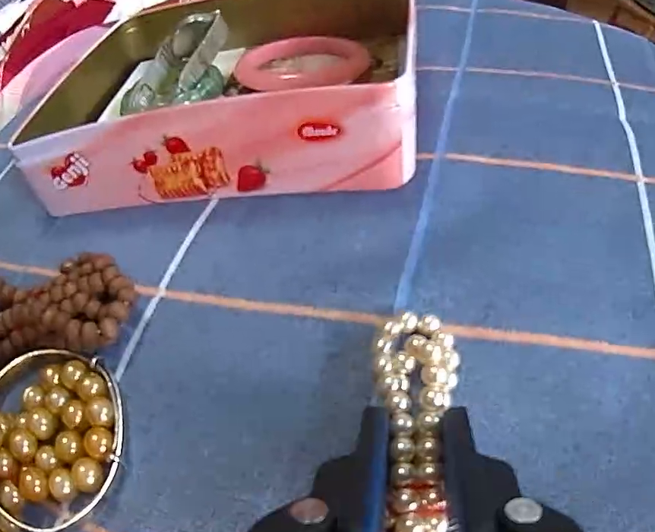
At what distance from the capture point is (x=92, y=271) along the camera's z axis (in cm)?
16.8

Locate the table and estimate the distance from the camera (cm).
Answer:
(574, 258), 14.9 cm

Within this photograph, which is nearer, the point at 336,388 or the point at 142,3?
the point at 336,388

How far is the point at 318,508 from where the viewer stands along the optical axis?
7.5cm

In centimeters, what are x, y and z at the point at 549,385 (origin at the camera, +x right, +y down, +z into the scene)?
(6.4, 3.5, 12.2)

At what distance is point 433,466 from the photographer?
0.10 meters

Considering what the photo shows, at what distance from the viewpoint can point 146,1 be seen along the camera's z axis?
71.9 cm

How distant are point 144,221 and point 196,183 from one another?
0.03 m

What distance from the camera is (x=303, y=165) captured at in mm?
182

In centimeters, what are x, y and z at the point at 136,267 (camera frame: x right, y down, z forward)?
(-8.0, -0.1, 18.3)

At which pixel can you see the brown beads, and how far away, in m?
(50, 303), 0.159 m

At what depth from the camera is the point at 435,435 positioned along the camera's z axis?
108 millimetres

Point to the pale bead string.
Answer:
(416, 387)

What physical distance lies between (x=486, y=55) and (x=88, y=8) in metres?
0.83

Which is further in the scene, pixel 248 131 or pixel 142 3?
pixel 142 3

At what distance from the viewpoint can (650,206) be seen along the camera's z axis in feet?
0.52

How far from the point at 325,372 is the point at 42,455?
102 millimetres

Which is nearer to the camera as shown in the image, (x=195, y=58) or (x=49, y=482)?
(x=49, y=482)

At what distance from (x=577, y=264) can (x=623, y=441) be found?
2.62 inches

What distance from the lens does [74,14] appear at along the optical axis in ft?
2.36
